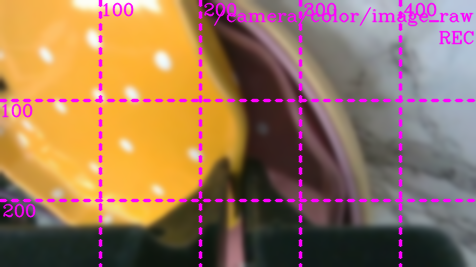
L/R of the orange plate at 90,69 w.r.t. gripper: left
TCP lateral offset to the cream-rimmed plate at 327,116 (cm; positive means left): -3
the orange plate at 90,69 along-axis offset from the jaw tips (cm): 4
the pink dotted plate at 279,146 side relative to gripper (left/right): right
